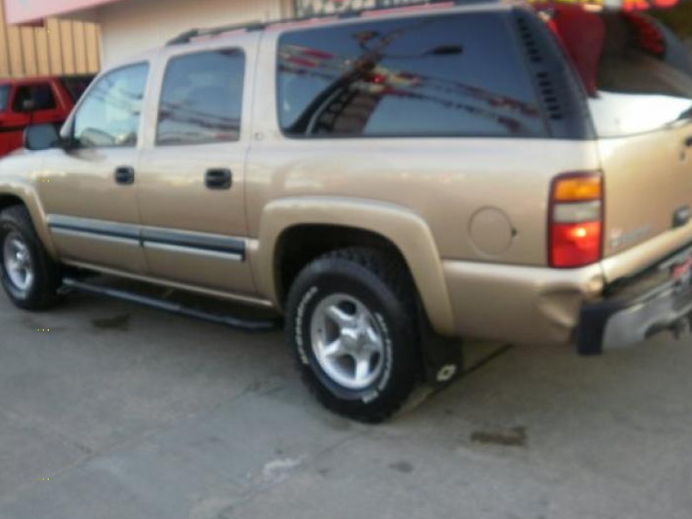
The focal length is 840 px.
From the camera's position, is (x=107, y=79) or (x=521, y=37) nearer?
(x=521, y=37)

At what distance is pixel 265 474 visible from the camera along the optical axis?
3.72 m

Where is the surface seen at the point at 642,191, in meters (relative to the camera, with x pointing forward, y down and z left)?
(3.50, -0.29, -1.25)

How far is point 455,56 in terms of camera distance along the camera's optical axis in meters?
3.60

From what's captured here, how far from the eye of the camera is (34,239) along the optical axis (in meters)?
6.14

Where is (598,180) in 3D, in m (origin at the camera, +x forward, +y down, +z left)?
(3.24, -0.31, -0.98)

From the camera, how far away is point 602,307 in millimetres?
3282

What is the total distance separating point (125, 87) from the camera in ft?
17.4

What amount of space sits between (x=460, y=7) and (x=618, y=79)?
2.47ft

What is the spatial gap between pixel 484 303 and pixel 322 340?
1.02m

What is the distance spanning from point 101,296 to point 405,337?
3153 millimetres

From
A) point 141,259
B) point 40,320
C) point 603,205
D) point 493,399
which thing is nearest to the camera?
point 603,205

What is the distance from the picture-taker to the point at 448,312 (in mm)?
3654

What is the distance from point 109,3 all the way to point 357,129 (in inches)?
348

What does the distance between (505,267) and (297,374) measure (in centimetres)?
179

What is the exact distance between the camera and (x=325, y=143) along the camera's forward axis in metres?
4.02

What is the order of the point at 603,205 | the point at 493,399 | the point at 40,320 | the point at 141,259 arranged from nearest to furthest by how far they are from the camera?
the point at 603,205 → the point at 493,399 → the point at 141,259 → the point at 40,320

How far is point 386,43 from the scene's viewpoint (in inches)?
151

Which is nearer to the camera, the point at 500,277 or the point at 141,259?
the point at 500,277

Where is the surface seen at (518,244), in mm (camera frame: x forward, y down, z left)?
(3361, -63, -695)

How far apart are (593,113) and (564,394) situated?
5.61ft

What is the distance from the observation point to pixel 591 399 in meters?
4.33

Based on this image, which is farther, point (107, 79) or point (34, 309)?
point (34, 309)
